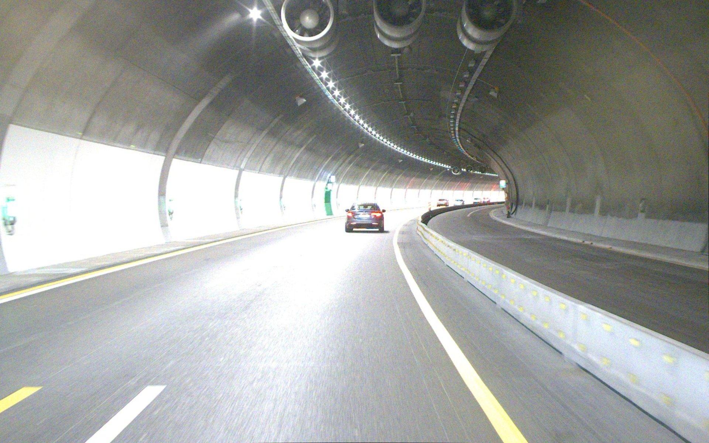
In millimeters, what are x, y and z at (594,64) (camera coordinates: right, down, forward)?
(8080, -5065, 42146)

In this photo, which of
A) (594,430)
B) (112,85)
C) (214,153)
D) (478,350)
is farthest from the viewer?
(214,153)

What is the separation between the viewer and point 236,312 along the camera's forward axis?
17000 millimetres

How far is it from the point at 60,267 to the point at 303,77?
98.0ft

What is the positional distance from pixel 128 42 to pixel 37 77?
4.59 meters

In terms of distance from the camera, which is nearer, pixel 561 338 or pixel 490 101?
pixel 561 338

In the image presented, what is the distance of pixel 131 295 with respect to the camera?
19.9 meters

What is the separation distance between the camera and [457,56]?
2250 inches

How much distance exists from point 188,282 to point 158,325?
7796 mm

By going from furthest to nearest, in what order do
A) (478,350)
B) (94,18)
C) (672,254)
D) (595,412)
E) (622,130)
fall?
1. (622,130)
2. (672,254)
3. (94,18)
4. (478,350)
5. (595,412)

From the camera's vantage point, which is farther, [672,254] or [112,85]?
[672,254]

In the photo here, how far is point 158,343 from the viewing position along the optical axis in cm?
1318

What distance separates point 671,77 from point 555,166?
37.1 metres

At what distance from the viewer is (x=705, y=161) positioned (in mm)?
36645

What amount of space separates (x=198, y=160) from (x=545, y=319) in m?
35.6

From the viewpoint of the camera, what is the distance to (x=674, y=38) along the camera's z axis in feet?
106

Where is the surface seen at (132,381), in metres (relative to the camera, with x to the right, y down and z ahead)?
(-1.85, 1.37, 10.61)

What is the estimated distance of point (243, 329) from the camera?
14.8m

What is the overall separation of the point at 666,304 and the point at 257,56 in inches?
1065

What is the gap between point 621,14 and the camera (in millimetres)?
33999

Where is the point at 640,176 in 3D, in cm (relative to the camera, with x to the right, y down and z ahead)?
(1063, -149, 4664)

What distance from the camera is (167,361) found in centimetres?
1159

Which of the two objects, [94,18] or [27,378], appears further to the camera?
[94,18]
